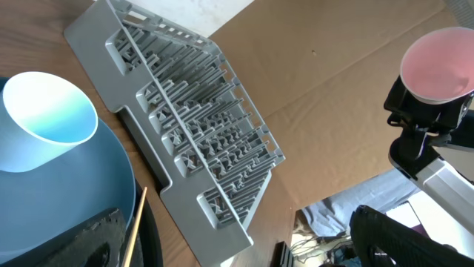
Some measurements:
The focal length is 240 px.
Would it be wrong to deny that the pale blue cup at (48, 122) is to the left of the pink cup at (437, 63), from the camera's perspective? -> yes
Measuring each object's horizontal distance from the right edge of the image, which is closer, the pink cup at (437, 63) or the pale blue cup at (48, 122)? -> the pink cup
